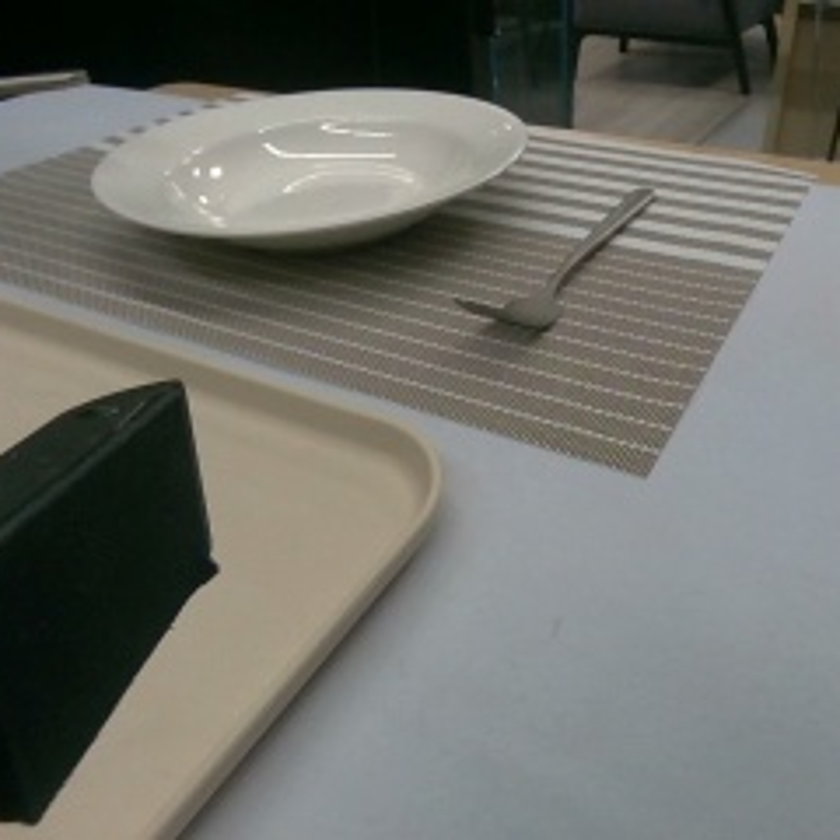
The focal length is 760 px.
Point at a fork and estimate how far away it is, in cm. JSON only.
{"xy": [603, 229], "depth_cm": 37.4}
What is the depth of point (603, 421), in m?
0.256
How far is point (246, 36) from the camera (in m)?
1.269
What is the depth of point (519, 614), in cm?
19.3
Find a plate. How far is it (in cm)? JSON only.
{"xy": [309, 162], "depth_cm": 43.9}
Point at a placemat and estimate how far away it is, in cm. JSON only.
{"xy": [362, 306], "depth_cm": 32.4}
